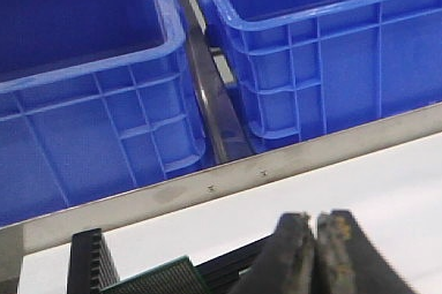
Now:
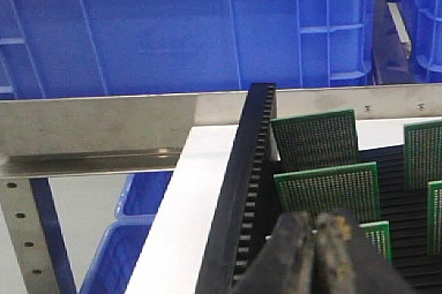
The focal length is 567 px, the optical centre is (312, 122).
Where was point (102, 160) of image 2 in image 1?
out of view
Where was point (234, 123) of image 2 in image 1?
[72, 239]
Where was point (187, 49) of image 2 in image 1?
out of view
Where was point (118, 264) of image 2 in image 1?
out of view
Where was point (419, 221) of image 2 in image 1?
out of view
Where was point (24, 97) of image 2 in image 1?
out of view
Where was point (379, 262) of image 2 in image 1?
on the gripper
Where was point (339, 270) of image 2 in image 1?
on the gripper
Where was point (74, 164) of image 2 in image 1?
out of view
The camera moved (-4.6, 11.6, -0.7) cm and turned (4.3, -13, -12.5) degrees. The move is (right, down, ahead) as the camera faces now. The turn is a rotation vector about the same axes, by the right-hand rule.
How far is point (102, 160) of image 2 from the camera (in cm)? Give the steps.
Same point in image 1: out of view, so can't triangulate
Depth: about 62.1 cm
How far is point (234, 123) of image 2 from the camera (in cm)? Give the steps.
Same point in image 1: (72, 239)
Lens distortion: small
Without the rotation = (72, 239) rotated by (-4.3, 13, 12.5) degrees = (187, 235)
Parallax in y = 235 - 123 = 112 px
Pixels from centre = 235 - 122 = 113 px
Depth = (focal length * move down - pixels from centre * move ahead) / parallax = (567 * 11.6 - 113 * (-0.7)) / 112 = (6577.2 - (-79.1)) / 112 = 6656.3 / 112 = 59.4 cm
